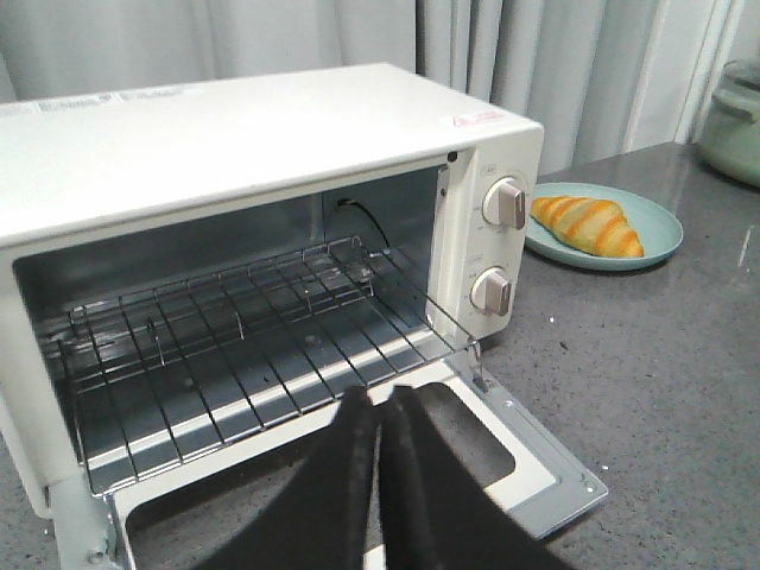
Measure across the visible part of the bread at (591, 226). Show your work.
Real size: about 10.6 cm
Opposite edges: (539, 223), (633, 229)
Apparent size = sqrt((633 - 539)^2 + (229 - 223)^2) = 94 px
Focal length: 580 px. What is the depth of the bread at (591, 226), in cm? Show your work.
Depth = focal length * real size / apparent size = 580 * 10.6 / 94 = 65.4 cm
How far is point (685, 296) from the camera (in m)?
0.581
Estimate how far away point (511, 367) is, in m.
0.487
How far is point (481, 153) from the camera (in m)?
0.373
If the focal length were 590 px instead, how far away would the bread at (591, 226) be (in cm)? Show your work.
Depth = focal length * real size / apparent size = 590 * 10.6 / 94 = 66.5 cm
